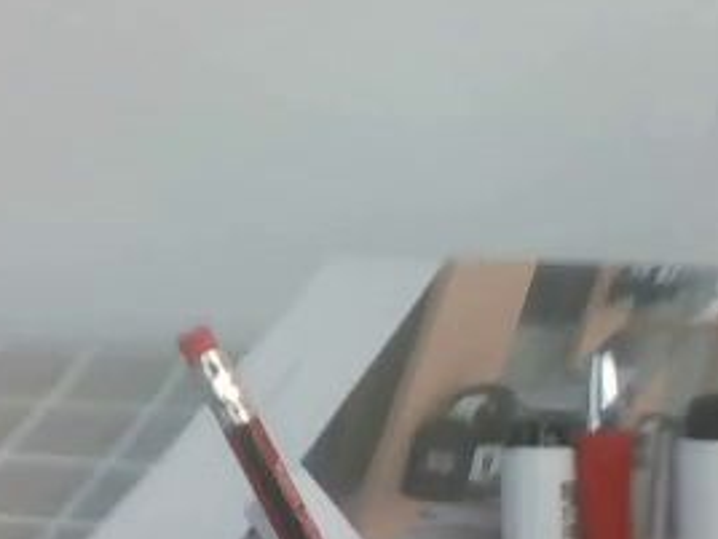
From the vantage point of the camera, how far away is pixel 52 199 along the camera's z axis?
2.322 feet

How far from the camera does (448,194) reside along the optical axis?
0.635 meters

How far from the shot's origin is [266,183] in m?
0.662

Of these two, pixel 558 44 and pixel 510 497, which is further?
pixel 558 44

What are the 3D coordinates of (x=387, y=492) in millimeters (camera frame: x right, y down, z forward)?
(8, 61, 444)

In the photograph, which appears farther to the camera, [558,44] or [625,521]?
[558,44]

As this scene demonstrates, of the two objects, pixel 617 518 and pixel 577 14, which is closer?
pixel 617 518

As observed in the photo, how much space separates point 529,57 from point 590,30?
0.025 m

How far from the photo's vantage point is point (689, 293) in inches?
22.30

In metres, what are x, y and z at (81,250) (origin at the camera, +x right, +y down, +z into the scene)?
(-0.123, -0.008, 0.715)

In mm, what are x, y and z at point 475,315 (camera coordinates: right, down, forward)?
(38, 15, 526)

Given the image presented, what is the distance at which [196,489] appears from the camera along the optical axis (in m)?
0.507

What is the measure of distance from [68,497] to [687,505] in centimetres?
35.9

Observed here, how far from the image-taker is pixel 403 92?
0.619 meters

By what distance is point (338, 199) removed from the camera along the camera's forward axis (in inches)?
25.76

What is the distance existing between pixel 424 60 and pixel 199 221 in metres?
0.133

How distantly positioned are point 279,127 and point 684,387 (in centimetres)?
21.3

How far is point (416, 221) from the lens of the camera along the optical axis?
0.647 m

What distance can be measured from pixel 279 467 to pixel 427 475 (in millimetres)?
131

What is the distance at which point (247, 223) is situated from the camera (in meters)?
0.675

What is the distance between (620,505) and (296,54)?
1.063ft
